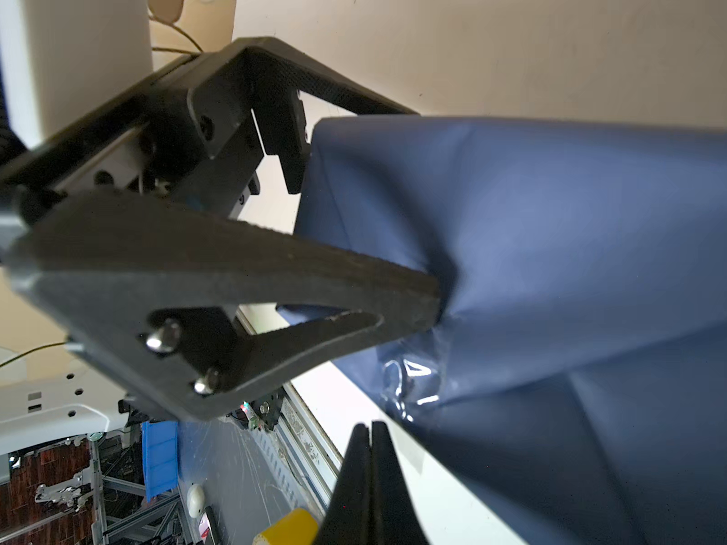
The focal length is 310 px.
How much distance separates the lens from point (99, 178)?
84 millimetres

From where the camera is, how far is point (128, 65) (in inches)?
3.79

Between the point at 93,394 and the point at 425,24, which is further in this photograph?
the point at 93,394

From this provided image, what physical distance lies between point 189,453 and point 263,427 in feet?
1.418

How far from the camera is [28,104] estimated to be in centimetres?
7.4

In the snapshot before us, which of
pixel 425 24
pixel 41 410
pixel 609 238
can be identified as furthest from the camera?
pixel 41 410

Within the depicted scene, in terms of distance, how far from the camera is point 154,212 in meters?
0.061

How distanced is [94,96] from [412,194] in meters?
0.095

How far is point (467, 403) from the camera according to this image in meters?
0.072

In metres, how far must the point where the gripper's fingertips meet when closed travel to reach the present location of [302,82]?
0.133

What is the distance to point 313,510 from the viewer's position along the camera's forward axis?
35.6 centimetres

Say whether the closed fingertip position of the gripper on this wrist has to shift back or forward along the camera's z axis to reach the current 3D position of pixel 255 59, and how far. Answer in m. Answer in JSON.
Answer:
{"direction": "forward", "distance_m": 0.032}

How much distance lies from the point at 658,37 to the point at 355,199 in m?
0.168

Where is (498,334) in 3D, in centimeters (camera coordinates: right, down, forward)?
(3.0, 1.3, 6.7)

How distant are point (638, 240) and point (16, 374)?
85.7cm

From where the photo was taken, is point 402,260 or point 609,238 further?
point 402,260

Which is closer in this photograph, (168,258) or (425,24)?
(168,258)

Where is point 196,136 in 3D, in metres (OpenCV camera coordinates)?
(-0.055, -0.042, 0.101)

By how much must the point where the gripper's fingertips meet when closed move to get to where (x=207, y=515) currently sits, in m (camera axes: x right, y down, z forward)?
(-0.304, 0.394, 0.516)

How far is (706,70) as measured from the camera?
126mm

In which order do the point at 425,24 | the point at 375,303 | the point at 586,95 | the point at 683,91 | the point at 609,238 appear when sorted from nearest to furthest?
1. the point at 609,238
2. the point at 375,303
3. the point at 683,91
4. the point at 586,95
5. the point at 425,24

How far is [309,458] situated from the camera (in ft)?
1.183

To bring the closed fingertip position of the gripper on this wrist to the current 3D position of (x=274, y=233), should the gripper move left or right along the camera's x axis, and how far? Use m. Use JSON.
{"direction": "left", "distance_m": 0.021}

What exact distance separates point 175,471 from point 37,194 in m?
0.928

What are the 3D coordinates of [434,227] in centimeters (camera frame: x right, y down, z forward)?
(1.9, -1.1, 7.9)

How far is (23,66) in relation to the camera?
0.070 m

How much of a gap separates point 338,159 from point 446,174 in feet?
0.137
